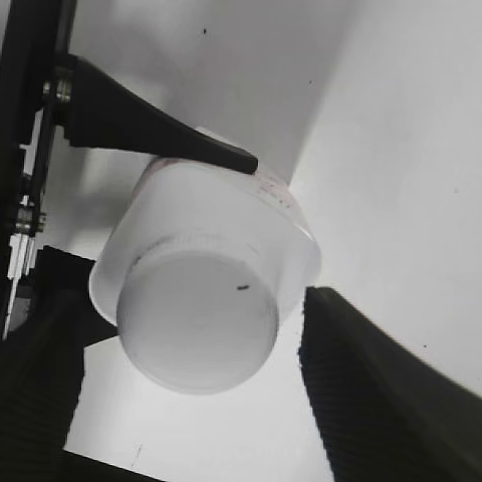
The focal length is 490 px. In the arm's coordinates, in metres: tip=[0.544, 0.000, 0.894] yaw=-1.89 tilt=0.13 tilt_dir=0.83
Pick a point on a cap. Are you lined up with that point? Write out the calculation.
Cap: at (198, 321)
Where the gripper would land: (193, 326)
Gap right in the picture: about 0.002 m
Gap up in the picture: about 0.007 m
Picture right, in the arm's axes = (cos(yaw), sin(yaw)) = (cos(-1.89), sin(-1.89)) = (-0.314, -0.949)
Picture up, in the arm's axes = (-sin(yaw), cos(yaw)) = (0.949, -0.314)
Move = gap right * picture right + gap up * picture up = 0.002 * (-0.314, -0.949) + 0.007 * (0.949, -0.314) = (0.006, -0.004) m
Goal = tip + move = (0.544, 0.000) + (0.006, -0.004) = (0.550, -0.004) m
Distance to move = sqrt(0.006^2 + (-0.004)^2) = 0.007 m
Lined up (within 0.02 m)? 0.007 < 0.02, so yes
